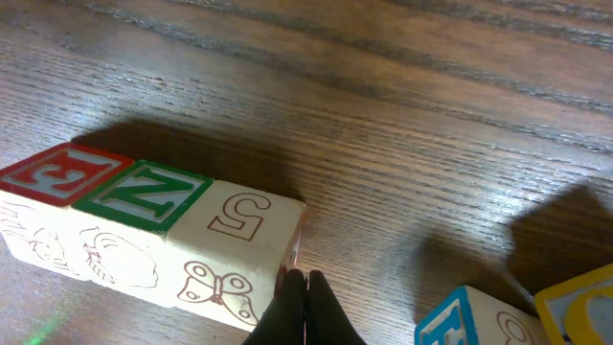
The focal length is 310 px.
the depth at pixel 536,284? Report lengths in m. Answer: 0.091 metres.
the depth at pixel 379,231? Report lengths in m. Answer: 0.096 metres.
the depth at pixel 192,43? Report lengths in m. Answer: 0.082 metres.
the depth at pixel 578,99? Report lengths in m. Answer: 0.067 metres.
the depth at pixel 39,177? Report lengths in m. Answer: 0.089 metres.
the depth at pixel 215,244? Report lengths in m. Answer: 0.077 metres.
